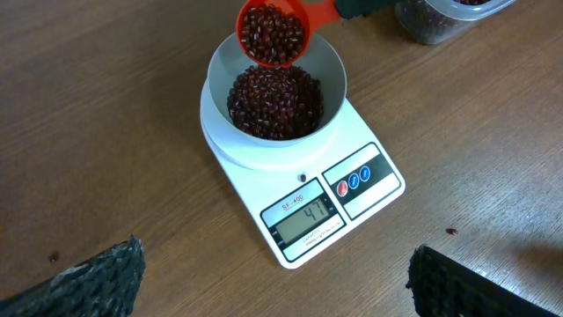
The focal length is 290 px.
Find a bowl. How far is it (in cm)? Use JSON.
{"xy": [319, 62], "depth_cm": 27.4}
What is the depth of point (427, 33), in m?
0.35
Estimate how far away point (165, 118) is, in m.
0.32
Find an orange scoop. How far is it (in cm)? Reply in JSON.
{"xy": [315, 14], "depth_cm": 21.2}
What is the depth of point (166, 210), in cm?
28.9
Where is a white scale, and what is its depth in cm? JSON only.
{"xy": [305, 212], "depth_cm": 27.7}
